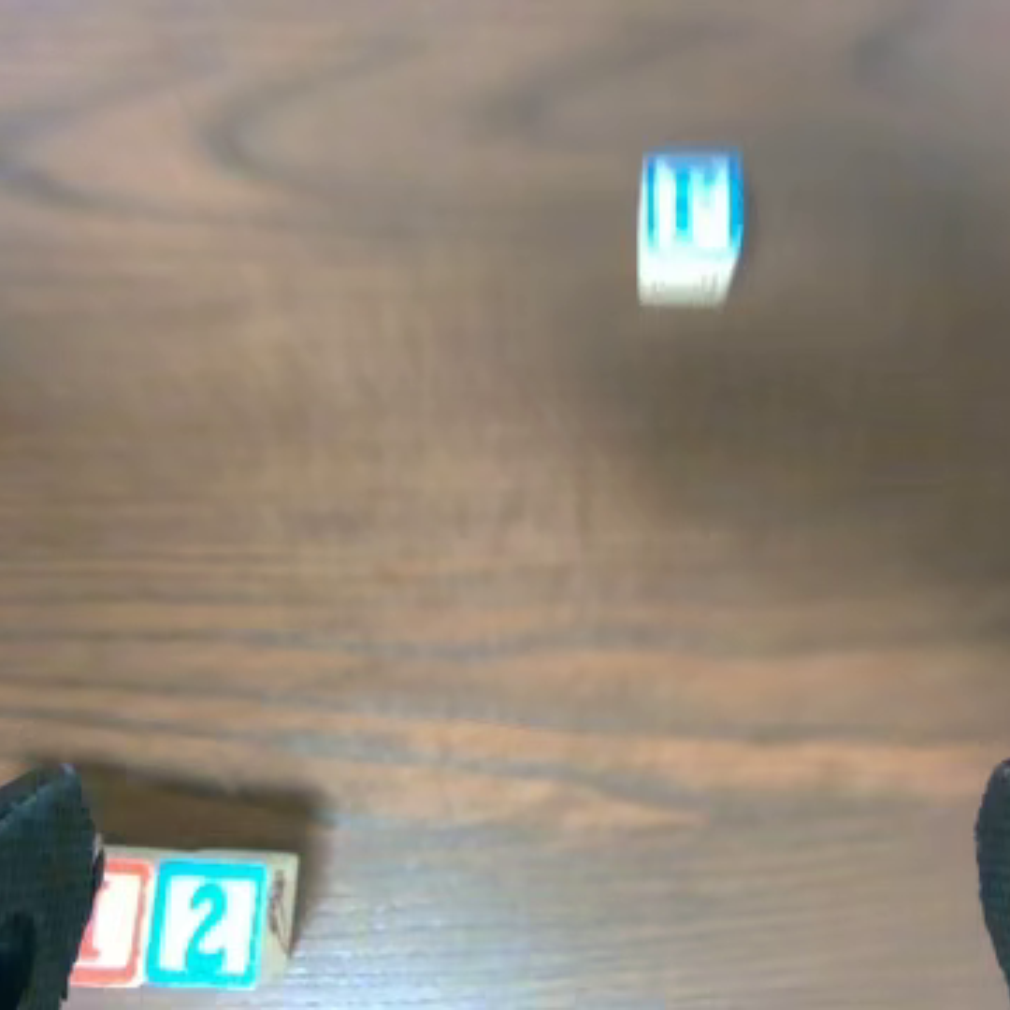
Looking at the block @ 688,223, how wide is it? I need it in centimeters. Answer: I'd estimate 3.1 cm.
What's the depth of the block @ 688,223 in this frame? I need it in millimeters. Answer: I'd say 283 mm.
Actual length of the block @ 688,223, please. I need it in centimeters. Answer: 4.9 cm, roughly.
